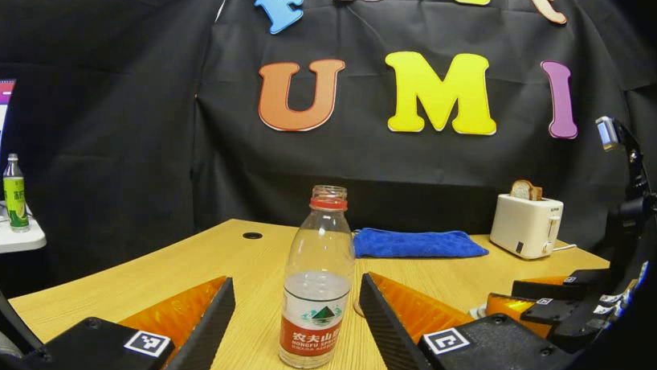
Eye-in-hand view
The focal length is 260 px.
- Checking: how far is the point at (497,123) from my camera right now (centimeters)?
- Roughly 64.2 cm.
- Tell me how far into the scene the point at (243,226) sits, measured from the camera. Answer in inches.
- About 28.1 in.
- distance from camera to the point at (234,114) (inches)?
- Maybe 31.2 in.
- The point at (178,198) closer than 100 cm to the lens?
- Yep
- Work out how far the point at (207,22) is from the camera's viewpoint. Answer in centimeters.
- About 79.3 cm.
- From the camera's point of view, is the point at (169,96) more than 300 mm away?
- Yep
